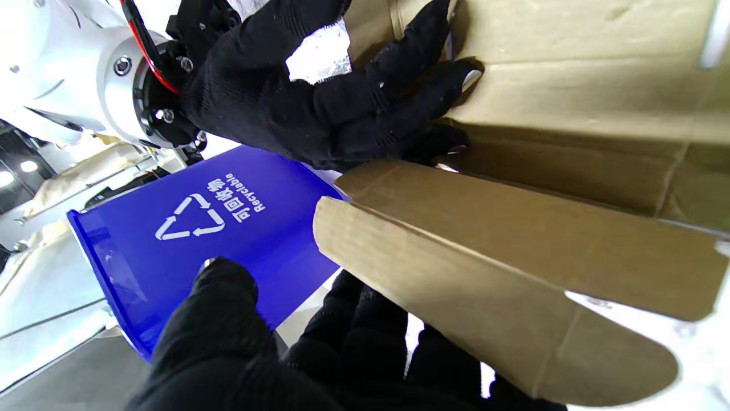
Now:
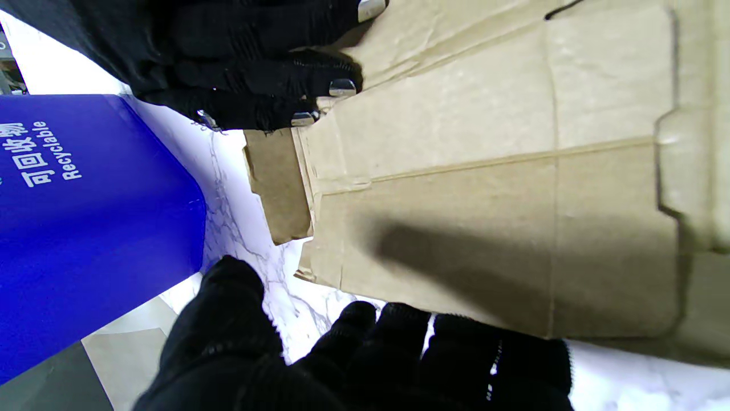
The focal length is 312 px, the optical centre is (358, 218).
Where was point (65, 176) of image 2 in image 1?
[256, 209]
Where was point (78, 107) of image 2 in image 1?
[246, 155]
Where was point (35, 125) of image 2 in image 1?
[227, 177]
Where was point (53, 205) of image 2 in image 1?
[256, 232]
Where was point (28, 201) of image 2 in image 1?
[242, 232]
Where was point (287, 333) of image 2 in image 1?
hidden
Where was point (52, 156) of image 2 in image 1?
[244, 197]
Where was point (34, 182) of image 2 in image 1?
[241, 218]
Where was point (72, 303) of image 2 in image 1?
[279, 296]
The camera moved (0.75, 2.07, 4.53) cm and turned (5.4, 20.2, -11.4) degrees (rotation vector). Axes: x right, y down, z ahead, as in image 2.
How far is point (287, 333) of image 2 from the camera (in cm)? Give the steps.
In image 1: hidden, so can't triangulate
Depth by eye ~ 30.6 cm
